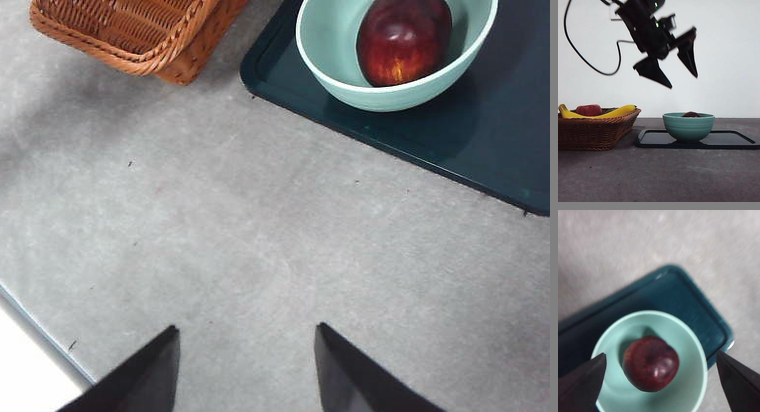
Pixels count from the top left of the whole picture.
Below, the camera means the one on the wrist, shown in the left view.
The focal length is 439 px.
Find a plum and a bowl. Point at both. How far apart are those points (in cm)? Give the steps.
Plum: pixel (403, 39), depth ≈ 27.1 cm
Bowl: pixel (335, 49), depth ≈ 32.5 cm
Gap in the image plane ≈ 3.4 cm
Depth gap = 32.5 - 27.1 = 5.4 cm
Total distance = √(gap in the image plane² + depth gap²) = √(3.4² + 5.4²) = 6.4 cm
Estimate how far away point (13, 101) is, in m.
0.468
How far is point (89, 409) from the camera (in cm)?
8.0
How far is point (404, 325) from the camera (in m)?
0.268
